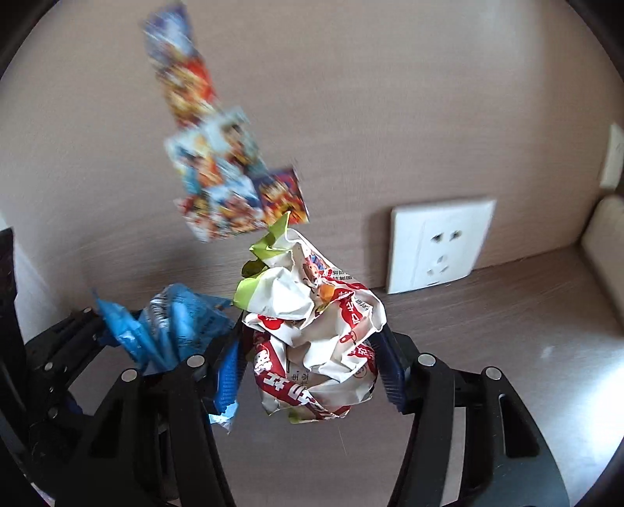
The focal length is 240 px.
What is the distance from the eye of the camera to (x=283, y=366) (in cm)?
8.6

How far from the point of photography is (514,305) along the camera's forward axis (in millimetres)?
160

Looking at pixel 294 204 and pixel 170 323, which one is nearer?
pixel 170 323

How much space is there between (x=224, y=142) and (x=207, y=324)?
0.102 m

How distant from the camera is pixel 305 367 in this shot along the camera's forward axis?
0.275 feet

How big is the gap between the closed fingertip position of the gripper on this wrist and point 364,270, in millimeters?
83

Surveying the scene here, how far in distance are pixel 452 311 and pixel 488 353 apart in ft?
0.166

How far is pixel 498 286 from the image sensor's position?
18.0 cm

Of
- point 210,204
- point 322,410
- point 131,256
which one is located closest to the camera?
point 322,410

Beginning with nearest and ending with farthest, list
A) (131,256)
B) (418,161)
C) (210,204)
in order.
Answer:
(418,161) → (210,204) → (131,256)

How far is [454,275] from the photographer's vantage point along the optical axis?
19.0 cm

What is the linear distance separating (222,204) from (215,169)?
2.6 centimetres

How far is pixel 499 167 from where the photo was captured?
12.4 centimetres

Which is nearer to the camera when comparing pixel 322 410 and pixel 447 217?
pixel 322 410

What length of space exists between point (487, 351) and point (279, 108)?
0.224 m

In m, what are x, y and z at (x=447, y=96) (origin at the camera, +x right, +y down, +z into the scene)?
(0.078, -0.092, 0.098)

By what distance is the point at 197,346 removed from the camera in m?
0.105

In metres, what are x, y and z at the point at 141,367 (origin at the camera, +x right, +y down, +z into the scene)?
(-0.089, 0.058, 0.091)

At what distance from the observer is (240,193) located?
0.145 metres

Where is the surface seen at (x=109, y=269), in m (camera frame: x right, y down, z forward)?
(-0.224, 0.014, 0.194)

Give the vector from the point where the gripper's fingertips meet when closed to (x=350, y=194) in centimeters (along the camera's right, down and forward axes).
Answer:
(2.3, -7.5, 1.8)

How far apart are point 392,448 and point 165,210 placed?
229 mm

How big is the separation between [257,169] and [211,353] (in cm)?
10.5

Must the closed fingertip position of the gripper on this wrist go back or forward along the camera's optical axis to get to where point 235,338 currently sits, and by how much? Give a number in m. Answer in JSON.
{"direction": "back", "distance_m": 0.039}

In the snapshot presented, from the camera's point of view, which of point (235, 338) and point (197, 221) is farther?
point (197, 221)

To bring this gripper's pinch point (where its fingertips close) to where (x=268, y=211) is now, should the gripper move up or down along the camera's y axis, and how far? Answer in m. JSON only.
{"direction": "up", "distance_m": 0.066}

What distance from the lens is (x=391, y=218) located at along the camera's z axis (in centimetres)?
15.5
